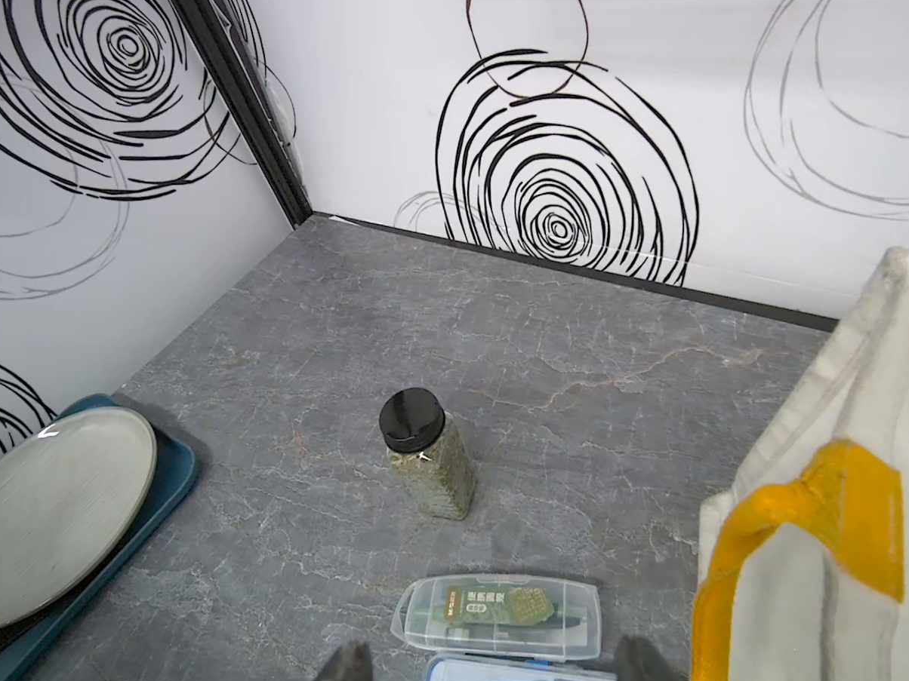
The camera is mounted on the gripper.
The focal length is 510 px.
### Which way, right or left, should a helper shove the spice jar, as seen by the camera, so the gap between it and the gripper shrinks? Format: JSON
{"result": "right"}

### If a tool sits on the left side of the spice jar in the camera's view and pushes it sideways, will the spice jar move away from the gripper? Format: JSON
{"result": "no"}

